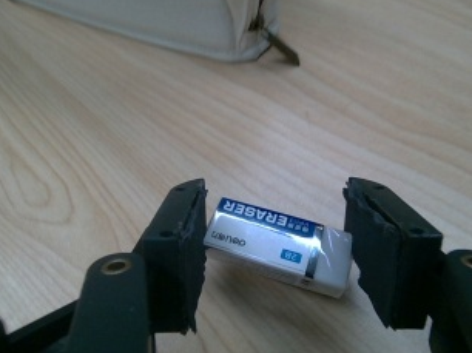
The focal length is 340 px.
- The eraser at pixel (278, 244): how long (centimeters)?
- 3.7 cm
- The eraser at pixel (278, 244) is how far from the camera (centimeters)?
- 8.4 cm
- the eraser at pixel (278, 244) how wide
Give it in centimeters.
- 1.6 cm
